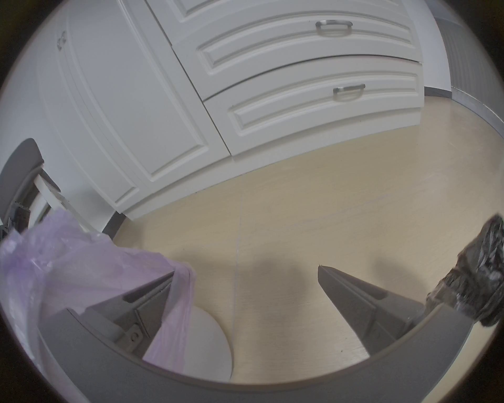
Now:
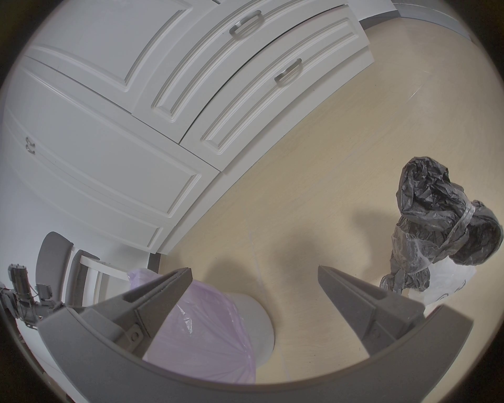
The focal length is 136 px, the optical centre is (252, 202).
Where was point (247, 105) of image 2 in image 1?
[295, 99]
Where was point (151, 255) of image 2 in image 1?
[115, 214]
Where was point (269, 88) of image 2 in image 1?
[324, 95]
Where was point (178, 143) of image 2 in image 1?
[202, 101]
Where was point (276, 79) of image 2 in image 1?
[334, 90]
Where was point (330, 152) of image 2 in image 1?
[363, 185]
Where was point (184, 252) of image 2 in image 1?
[150, 226]
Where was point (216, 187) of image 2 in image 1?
[218, 170]
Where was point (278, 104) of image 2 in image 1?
[325, 116]
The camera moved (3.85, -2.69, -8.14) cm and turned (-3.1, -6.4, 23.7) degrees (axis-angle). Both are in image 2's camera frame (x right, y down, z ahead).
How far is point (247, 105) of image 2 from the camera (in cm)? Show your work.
Same point in image 1: (295, 99)
Lens distortion: too large to triangulate
Depth: about 35.6 cm
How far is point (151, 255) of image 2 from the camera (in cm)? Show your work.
Same point in image 1: (115, 214)
Lens distortion: too large to triangulate
Depth: about 92.6 cm
